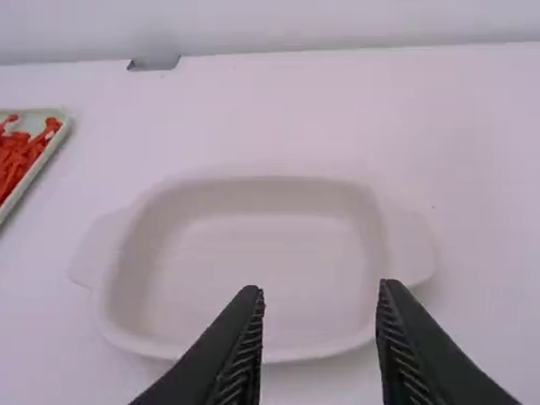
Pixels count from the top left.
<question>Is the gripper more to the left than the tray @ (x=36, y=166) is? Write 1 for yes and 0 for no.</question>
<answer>0</answer>
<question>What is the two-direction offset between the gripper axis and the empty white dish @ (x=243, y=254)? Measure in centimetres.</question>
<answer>5.9 centimetres left, 13.7 centimetres down</answer>
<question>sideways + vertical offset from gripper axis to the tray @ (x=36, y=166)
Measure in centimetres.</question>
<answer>26.7 centimetres left, 10.9 centimetres down</answer>
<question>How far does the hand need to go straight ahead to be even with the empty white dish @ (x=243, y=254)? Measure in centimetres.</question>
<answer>about 18.4 centimetres</answer>
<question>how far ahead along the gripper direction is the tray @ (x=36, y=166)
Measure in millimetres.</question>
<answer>about 274 millimetres</answer>
